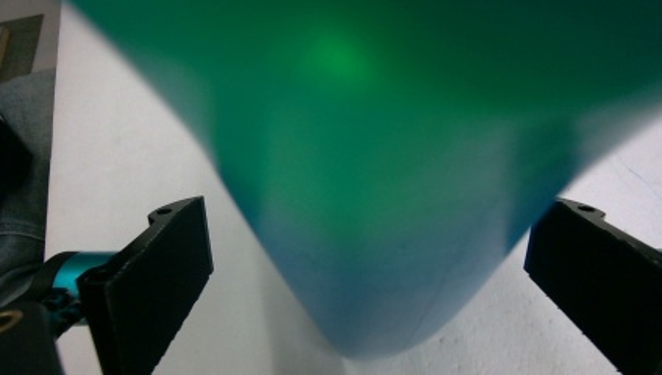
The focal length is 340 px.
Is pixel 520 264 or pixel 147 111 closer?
pixel 520 264

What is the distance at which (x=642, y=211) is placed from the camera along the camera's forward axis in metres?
0.17

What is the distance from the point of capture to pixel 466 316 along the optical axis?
0.15 metres

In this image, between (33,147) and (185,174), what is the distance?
26.9 cm

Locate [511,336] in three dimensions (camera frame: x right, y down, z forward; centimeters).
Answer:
(7.6, 6.3, 14.3)

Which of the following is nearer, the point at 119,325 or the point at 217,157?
the point at 119,325

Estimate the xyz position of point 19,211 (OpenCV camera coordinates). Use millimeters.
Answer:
(-282, 22, 306)

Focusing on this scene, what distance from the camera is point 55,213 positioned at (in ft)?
0.60

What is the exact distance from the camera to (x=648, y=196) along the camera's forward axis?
16.9cm

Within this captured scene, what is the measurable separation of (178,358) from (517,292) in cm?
15.2

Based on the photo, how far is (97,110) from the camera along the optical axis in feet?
0.72

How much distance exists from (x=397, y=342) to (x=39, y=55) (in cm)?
160.1

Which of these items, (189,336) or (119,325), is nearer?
(119,325)

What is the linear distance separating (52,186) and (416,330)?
210 mm

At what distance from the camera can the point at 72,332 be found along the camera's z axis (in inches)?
6.03

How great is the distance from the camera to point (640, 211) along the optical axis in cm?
16.5

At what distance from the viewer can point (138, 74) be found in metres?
0.23
